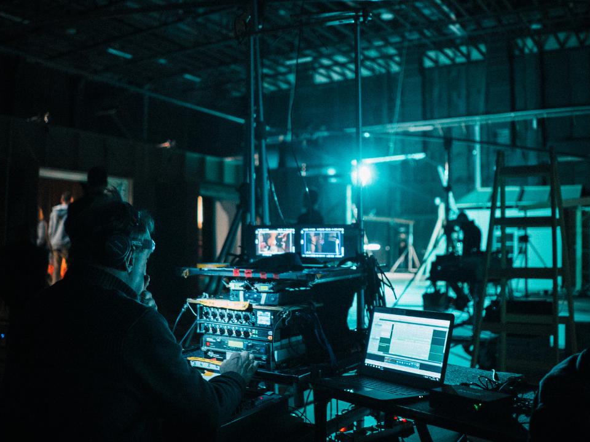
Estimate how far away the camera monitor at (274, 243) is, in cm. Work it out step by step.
Edges: (254, 242), (293, 242)
True size ≈ 24.3 cm
Apparent size = 293 − 254 = 39 px
Focal length ≈ 500 px
Distance from the camera = focal length × true size ÷ apparent size = 500 × 24.3 ÷ 39 = 311.5 cm
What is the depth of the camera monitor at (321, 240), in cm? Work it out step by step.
Edges: (300, 242), (343, 242)
True size ≈ 25.5 cm
Apparent size = 343 − 300 = 43 px
Distance from the camera = focal length × true size ÷ apparent size = 500 × 25.5 ÷ 43 = 296.5 cm
